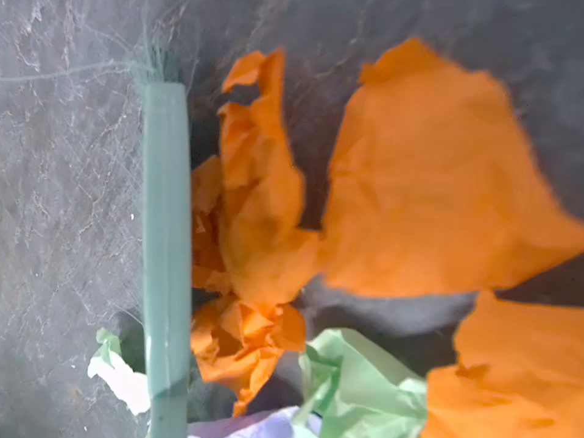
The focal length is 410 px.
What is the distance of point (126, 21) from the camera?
175 mm

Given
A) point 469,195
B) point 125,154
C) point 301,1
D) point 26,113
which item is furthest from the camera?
point 26,113

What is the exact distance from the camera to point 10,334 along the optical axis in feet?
1.067

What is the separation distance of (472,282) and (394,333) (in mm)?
35

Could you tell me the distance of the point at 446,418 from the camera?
117 mm

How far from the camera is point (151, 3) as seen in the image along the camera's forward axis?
167 mm

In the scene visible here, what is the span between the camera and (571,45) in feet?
0.375

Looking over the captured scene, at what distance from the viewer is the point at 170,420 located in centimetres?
7.6

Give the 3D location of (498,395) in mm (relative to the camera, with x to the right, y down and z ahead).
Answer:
(45, 39, 109)

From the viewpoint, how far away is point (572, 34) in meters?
0.114

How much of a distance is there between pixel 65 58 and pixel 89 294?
13.0 cm

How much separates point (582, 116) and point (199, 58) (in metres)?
0.113

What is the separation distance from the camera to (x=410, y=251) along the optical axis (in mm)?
119

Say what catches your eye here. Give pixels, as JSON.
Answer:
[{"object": "green brush", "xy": [166, 281]}]

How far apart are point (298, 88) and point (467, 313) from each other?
81 millimetres

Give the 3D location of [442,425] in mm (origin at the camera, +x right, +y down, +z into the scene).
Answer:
(37, 51, 119)

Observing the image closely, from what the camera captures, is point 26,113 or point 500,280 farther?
point 26,113

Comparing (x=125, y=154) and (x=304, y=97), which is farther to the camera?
(x=125, y=154)
